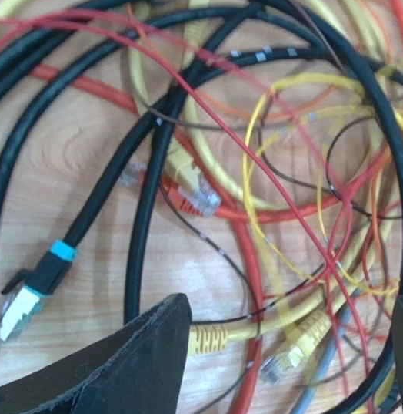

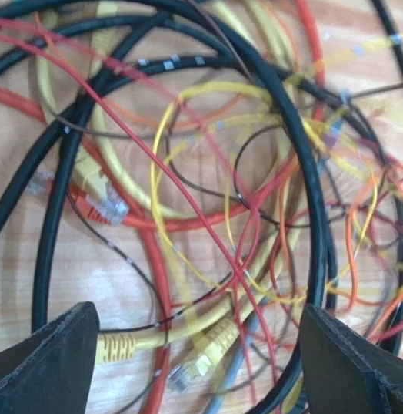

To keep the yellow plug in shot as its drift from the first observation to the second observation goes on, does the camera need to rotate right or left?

Left.

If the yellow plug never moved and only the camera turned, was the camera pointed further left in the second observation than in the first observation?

No.

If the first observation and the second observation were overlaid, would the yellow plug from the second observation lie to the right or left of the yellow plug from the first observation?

Left.

